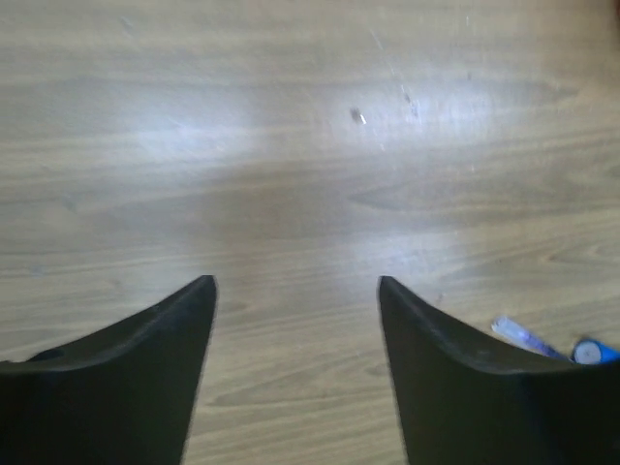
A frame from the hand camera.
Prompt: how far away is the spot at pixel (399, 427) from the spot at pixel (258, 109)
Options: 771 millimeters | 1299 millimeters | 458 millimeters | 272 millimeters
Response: 272 millimeters

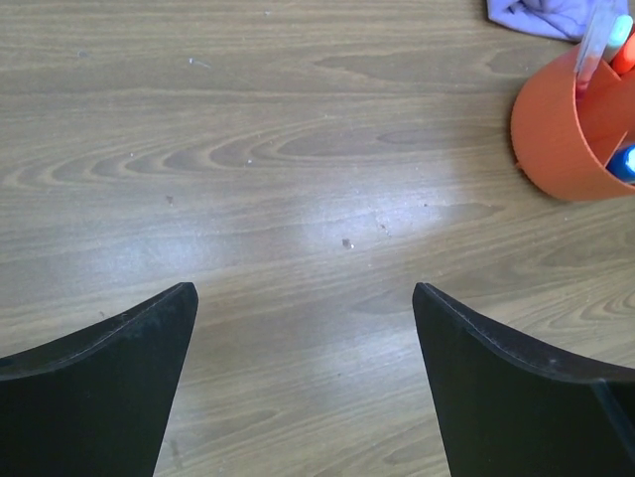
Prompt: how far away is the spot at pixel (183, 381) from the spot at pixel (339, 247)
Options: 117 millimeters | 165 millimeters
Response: 165 millimeters

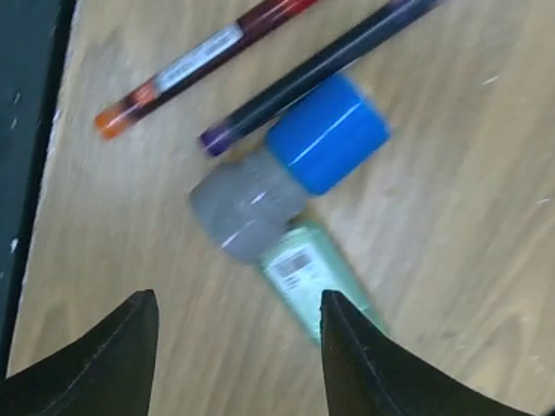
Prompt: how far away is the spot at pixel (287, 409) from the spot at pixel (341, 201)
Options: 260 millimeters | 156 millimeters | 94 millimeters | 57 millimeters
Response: 94 millimeters

